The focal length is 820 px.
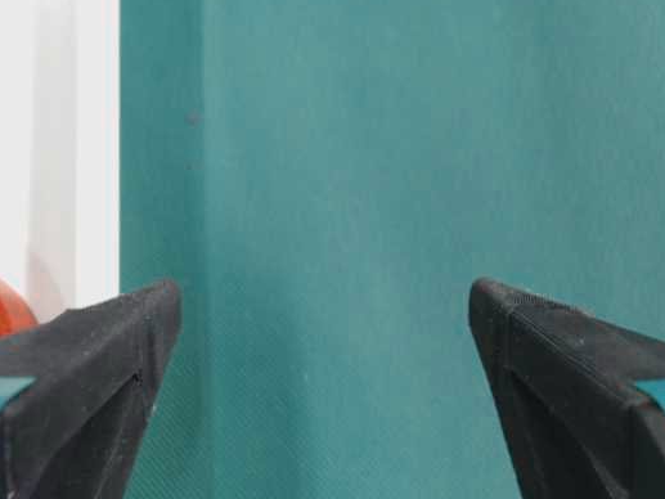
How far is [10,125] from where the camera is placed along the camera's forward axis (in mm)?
249

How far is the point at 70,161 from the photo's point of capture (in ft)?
0.804

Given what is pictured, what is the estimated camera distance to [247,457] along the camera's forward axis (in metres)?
0.223

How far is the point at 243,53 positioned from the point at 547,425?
0.159 metres

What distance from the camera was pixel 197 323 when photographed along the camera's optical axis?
23.2 cm

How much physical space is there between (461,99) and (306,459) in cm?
11.2

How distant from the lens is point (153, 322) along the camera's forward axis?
156 mm

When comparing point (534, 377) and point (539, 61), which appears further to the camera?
point (539, 61)

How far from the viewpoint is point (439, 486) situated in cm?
21.8

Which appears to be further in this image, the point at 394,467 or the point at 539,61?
the point at 539,61

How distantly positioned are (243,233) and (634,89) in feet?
0.393

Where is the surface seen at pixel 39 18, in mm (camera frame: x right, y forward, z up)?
(-93, 257, 73)

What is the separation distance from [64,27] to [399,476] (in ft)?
0.558

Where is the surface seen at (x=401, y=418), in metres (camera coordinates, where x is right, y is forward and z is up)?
(0.019, 0.223, -0.046)

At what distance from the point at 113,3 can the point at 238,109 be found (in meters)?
0.055

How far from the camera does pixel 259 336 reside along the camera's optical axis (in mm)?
230

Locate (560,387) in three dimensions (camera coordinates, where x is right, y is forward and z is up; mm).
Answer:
(31, 113, -19)

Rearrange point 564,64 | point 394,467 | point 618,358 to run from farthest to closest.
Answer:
1. point 564,64
2. point 394,467
3. point 618,358

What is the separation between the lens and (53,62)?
0.253 m

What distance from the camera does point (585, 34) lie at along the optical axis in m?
0.244

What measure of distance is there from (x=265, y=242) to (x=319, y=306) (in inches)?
0.97

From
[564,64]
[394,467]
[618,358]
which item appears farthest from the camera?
[564,64]

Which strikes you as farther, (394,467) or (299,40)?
(299,40)
